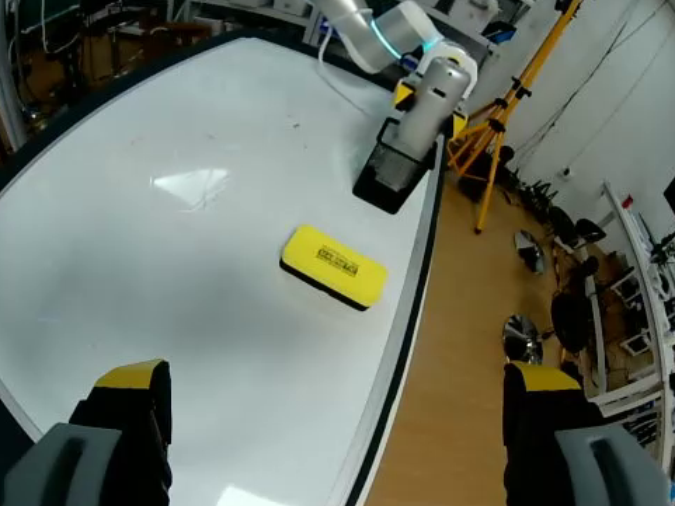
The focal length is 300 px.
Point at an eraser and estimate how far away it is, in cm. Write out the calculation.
Pixel: (333, 265)
Edge pixels: (287, 241), (382, 293)
Size in the image = √((382 − 287)² + (293 − 241)²) = 108 px
Physical size ≈ 11.3 cm
Depth = focal length × physical size ÷ size in the image = 300 × 11.3 ÷ 108 = 31.4 cm
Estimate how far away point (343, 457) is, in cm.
21.8
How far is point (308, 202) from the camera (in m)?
0.377
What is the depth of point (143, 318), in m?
0.232
